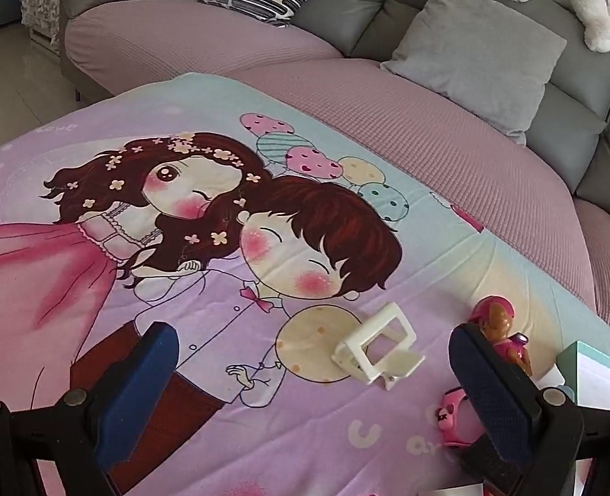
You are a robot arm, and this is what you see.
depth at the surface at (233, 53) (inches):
24.0
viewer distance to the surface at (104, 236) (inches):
9.1
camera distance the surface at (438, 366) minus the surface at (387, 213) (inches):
-4.0
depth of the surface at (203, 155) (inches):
12.3
